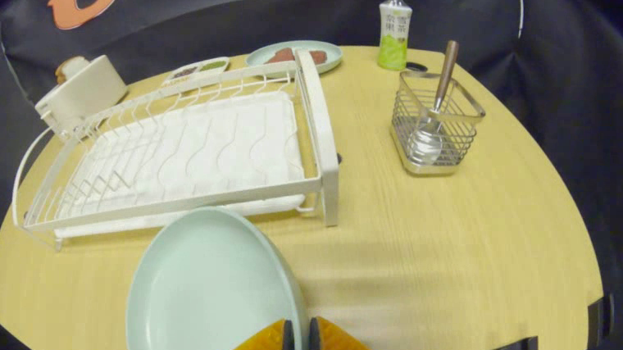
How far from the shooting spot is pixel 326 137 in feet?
0.62

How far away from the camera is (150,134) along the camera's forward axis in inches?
14.92

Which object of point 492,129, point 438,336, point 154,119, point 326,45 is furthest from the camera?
point 326,45

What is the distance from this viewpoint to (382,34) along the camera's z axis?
43.0 cm

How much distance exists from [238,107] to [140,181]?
0.640ft

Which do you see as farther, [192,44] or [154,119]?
[192,44]

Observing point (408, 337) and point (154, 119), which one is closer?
point (408, 337)

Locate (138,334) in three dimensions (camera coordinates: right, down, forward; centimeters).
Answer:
(-14.8, 14.6, 14.5)

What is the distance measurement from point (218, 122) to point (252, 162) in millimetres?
124

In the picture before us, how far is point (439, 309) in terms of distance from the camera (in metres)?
0.18

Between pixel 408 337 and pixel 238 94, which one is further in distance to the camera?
pixel 238 94

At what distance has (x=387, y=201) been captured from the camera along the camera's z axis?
10.60 inches

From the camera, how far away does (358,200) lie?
10.68 inches

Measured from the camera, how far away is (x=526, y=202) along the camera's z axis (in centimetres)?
25.9

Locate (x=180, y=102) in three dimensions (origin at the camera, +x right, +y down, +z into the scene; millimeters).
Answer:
(-252, -177, 460)

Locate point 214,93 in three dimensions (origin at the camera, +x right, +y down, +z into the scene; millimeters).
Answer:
(-179, -184, 458)

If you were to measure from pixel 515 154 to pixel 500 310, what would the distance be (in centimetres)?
27.6

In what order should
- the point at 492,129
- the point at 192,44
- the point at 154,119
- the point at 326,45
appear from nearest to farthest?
the point at 492,129 → the point at 154,119 → the point at 326,45 → the point at 192,44

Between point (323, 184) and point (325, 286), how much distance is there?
0.10 meters

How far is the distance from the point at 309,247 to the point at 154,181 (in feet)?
0.73

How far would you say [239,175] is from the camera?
291mm

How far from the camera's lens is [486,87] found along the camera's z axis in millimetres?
748

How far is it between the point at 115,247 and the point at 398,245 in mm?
314
